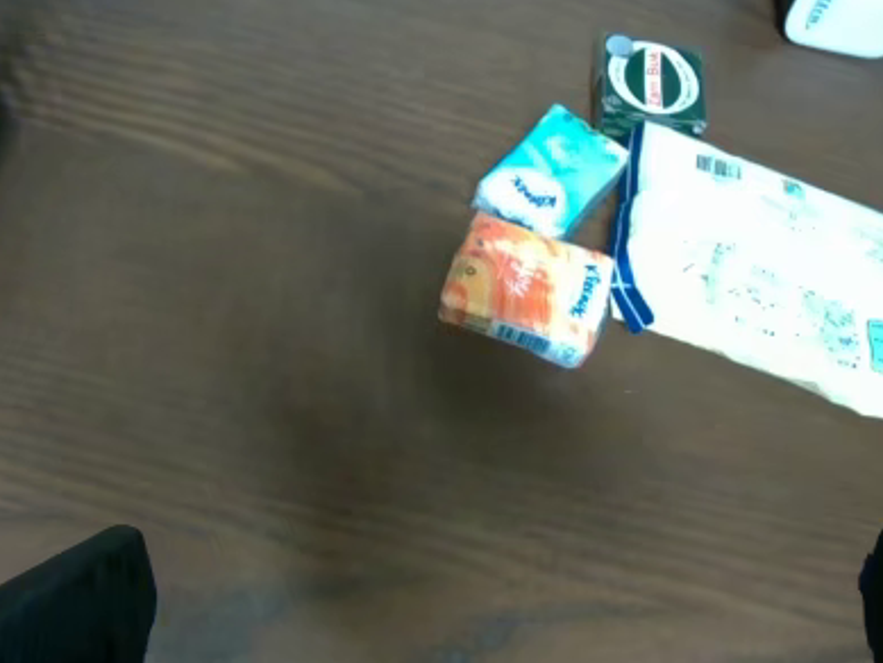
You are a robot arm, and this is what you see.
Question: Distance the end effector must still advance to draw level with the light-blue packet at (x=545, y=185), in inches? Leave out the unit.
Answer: 11.4

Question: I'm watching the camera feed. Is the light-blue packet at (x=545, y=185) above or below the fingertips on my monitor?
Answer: above

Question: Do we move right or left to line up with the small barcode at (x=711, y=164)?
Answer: right

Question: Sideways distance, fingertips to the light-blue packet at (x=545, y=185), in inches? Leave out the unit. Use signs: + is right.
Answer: 0.8

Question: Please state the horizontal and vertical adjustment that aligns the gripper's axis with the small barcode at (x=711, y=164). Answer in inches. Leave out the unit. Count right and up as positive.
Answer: 4.3, -1.1

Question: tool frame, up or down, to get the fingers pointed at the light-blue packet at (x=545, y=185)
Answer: down

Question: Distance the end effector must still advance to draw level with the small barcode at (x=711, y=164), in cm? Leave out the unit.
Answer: 30.7

